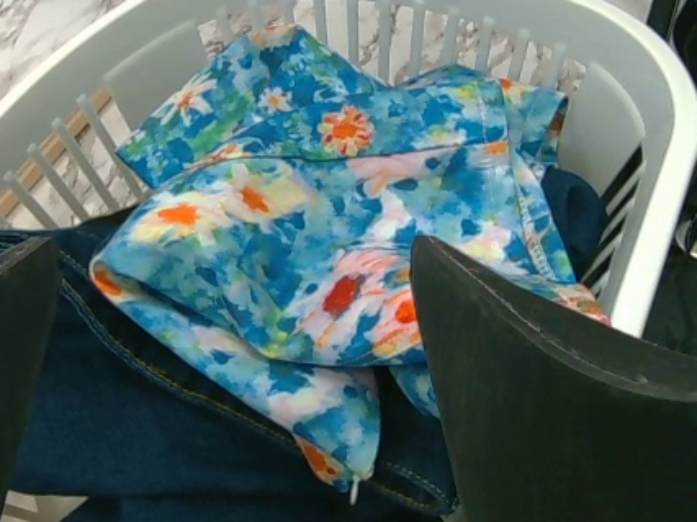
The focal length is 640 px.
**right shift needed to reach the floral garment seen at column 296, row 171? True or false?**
True.

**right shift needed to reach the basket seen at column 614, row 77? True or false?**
True.

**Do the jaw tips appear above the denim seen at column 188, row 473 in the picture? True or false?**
True.

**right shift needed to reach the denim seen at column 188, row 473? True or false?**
False.

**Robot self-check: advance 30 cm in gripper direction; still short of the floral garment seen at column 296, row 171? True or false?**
False.

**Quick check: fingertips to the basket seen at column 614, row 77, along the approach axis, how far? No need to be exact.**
Projected onto the approach axis, the distance from the fingertips to the basket seen at column 614, row 77 comes to 17 cm.

